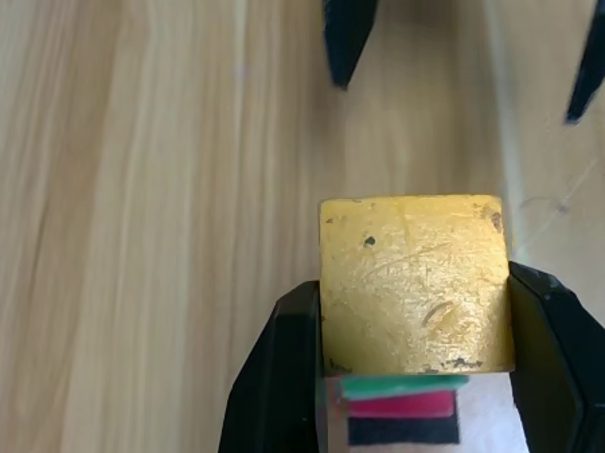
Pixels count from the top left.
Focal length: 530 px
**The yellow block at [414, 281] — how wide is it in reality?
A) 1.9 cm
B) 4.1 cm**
B

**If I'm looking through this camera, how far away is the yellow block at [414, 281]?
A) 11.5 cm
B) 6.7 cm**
A

